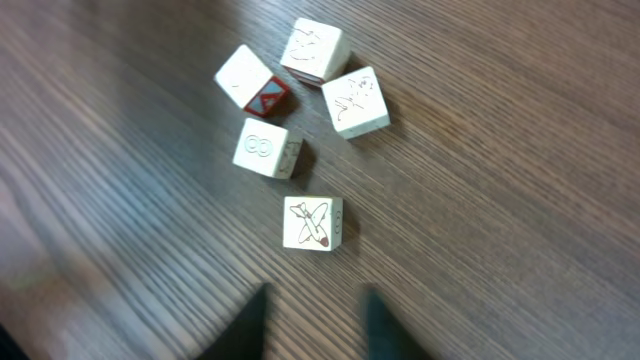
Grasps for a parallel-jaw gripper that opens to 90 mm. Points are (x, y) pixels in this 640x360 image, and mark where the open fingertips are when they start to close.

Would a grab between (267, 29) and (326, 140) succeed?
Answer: No

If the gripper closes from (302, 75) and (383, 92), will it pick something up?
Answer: No

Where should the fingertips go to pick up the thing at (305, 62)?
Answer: [[311, 110], [373, 55]]

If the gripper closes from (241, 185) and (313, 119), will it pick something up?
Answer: Yes

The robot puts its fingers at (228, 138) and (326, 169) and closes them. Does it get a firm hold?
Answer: Yes

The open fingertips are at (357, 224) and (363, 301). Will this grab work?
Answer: No

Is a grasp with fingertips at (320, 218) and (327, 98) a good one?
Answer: No

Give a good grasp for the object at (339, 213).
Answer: [[281, 218], [358, 221]]

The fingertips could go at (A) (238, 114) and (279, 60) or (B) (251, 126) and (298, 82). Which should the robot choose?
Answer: A

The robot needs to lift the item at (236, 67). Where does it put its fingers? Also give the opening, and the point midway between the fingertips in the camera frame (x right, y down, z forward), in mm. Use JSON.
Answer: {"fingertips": [[235, 116], [284, 59]], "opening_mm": 51, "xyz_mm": [-39, -62, 222]}

